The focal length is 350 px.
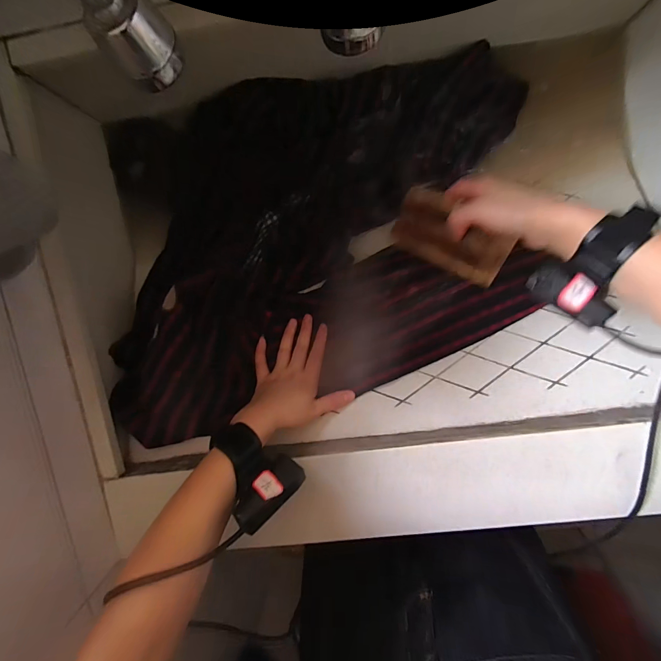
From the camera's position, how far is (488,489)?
37.7 cm

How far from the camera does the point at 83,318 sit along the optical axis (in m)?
0.389

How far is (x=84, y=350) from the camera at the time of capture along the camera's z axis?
0.391 meters

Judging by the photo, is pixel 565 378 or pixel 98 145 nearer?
pixel 565 378

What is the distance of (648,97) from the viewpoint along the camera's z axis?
41.9 cm

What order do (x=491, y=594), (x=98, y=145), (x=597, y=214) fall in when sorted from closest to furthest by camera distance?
(x=597, y=214) → (x=491, y=594) → (x=98, y=145)

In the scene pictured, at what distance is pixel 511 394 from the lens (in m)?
0.412

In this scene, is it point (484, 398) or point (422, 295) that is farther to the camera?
point (422, 295)

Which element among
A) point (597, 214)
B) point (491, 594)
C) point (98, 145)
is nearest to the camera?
point (597, 214)

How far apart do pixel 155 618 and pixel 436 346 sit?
1.199 ft

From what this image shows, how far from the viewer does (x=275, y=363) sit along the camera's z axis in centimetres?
44.6

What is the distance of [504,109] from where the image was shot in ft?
1.519

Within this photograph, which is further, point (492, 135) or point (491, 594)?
point (492, 135)

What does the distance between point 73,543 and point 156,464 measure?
4.03 inches

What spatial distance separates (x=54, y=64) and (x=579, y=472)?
703mm

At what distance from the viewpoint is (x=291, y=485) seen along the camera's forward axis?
0.330 metres

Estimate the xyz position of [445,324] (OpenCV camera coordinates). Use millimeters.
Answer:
(145, -7, 441)

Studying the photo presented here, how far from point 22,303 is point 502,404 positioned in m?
0.522

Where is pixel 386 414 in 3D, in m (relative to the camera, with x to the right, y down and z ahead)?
(0.068, 0.102, 0.424)

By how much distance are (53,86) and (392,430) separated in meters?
0.546

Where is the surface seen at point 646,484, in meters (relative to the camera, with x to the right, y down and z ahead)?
(0.321, 0.157, 0.354)

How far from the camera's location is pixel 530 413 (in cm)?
40.6

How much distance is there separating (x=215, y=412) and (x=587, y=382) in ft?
1.436
